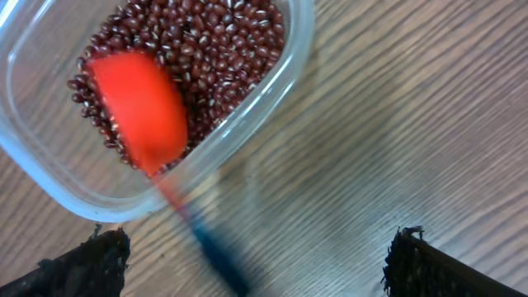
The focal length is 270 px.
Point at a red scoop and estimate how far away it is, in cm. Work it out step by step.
Location: (135, 107)
Opposite edges: (122, 53), (169, 162)
Span in pixels = √((169 - 122)² + (162 - 53)²) = 119 px
Real span ≈ 6.8 cm
Depth = focal length · real span / span in pixels = 270 · 6.8 / 119 = 15.4 cm
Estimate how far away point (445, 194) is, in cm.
18.4
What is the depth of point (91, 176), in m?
0.210
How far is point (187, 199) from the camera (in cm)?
20.4
